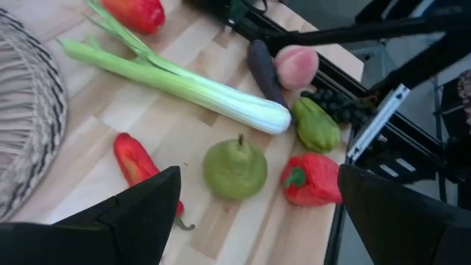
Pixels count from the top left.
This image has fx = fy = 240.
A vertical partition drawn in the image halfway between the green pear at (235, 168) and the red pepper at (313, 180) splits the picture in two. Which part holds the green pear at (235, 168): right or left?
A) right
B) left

B) left

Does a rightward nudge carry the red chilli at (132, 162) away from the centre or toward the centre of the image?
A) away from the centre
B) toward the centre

B) toward the centre

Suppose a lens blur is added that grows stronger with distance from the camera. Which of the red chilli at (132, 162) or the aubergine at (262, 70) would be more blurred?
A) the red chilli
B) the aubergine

B) the aubergine

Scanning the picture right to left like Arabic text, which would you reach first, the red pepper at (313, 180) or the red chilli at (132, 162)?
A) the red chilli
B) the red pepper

B) the red pepper

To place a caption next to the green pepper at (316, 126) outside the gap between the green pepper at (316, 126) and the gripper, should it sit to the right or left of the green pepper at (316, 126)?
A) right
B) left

A) right

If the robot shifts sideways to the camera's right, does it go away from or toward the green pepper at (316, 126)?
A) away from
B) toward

B) toward

